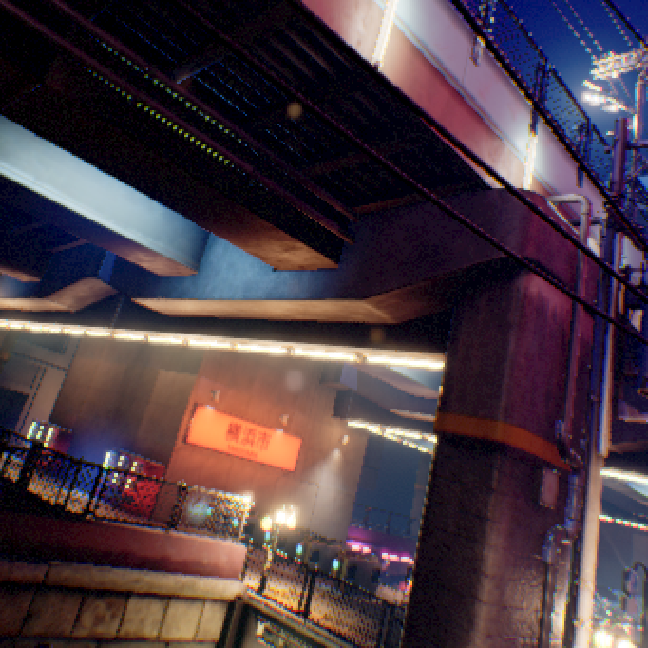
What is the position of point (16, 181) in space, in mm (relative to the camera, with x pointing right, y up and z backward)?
(-7184, 3340, -13503)

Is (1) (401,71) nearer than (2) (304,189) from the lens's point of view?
Yes

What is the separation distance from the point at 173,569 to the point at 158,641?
5.25ft

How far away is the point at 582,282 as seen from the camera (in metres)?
12.1

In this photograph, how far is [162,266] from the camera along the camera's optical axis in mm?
17787

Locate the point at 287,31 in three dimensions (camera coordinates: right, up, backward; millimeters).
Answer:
(-553, 4546, -8817)

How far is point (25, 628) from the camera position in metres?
14.0

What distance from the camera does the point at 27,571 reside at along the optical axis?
13.8 meters

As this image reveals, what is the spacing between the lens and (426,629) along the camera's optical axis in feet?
34.7

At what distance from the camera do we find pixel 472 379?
36.8 feet

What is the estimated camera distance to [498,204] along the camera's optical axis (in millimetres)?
11302

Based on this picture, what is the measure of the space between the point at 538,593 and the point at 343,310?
6.34 m

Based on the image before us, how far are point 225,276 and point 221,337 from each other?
238 centimetres

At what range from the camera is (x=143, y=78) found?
9827 mm

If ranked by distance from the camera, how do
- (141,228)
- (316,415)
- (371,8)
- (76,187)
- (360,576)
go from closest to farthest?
(371,8) → (76,187) → (141,228) → (360,576) → (316,415)

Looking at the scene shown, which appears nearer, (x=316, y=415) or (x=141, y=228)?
(x=141, y=228)

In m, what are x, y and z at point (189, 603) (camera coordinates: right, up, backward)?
(-3.56, -7.09, -17.08)

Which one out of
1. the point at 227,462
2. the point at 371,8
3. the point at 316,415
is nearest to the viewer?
the point at 371,8

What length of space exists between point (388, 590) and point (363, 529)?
16907mm

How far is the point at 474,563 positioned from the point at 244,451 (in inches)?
757

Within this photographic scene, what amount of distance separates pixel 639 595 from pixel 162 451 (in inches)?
1903

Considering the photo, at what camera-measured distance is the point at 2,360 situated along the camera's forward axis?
3362cm

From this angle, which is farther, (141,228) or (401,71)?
(141,228)
